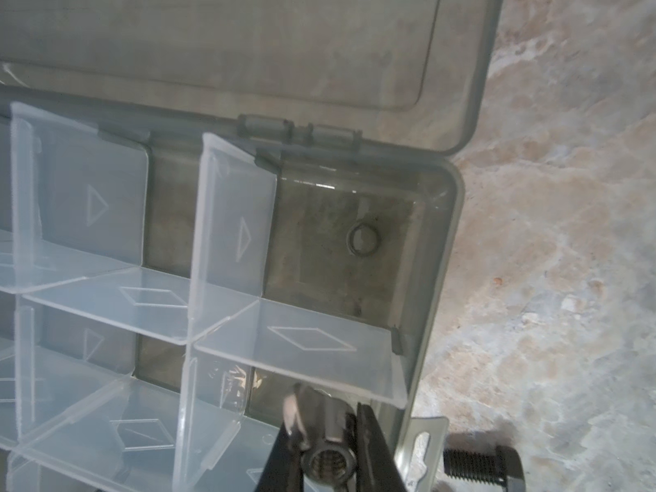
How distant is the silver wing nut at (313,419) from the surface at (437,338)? Approximately 78 mm.
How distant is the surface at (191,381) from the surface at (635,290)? Approximately 180 mm.
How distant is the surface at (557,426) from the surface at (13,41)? Approximately 342 mm.
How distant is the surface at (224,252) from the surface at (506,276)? Approximately 121 mm.
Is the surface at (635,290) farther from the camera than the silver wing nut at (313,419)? Yes.
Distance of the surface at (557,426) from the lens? Approximately 123 mm.
